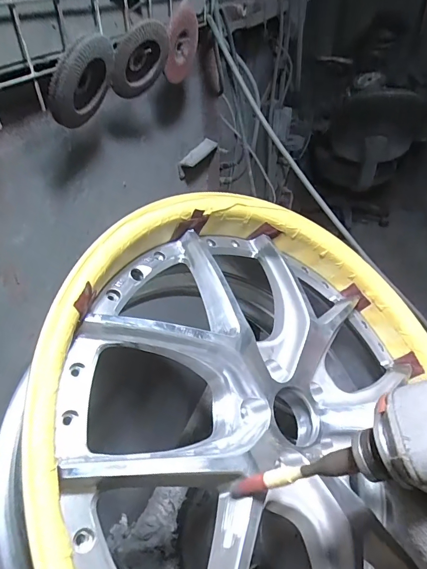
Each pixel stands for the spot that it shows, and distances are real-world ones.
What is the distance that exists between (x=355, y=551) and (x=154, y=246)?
344 millimetres

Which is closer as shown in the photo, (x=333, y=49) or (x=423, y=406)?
(x=423, y=406)

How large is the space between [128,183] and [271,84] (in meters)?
0.705

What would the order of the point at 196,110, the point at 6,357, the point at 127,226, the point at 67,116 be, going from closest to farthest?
the point at 127,226 < the point at 67,116 < the point at 6,357 < the point at 196,110

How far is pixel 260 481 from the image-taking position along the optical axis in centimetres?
28.4

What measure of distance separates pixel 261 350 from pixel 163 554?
26.5 cm

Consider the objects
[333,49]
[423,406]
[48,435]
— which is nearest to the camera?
[423,406]

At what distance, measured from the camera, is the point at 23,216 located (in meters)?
0.443

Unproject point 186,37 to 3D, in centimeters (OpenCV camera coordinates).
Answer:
(-3.8, -34.6, 53.0)

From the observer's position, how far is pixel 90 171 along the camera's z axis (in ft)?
1.716

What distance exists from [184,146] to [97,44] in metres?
0.366

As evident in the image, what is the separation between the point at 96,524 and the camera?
0.270 meters

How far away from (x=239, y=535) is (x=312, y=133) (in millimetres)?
1701

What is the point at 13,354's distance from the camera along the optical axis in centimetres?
45.3

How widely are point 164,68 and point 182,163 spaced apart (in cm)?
21.1

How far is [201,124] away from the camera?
0.750m

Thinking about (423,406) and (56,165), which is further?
(56,165)

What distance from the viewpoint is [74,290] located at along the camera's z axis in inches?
11.64

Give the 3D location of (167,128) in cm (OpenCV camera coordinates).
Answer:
(-8.1, -27.7, 67.1)

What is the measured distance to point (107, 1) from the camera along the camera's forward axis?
0.414 meters

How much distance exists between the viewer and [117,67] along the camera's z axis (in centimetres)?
43.8

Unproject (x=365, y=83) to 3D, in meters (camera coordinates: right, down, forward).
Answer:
(0.631, -0.836, 1.572)

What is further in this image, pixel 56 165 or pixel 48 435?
pixel 56 165
